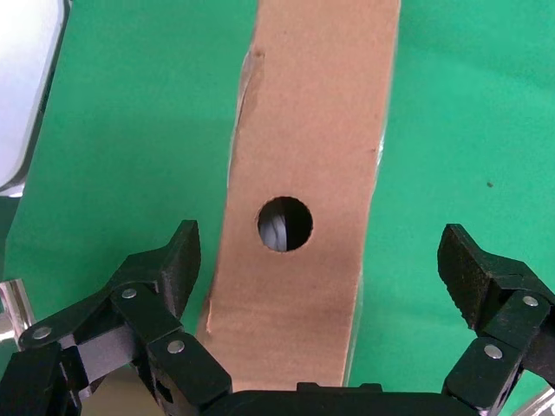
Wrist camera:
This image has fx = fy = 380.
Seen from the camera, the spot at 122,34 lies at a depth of 14.3 in.
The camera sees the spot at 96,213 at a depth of 14.1 in.
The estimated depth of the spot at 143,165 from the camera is 14.2 in.
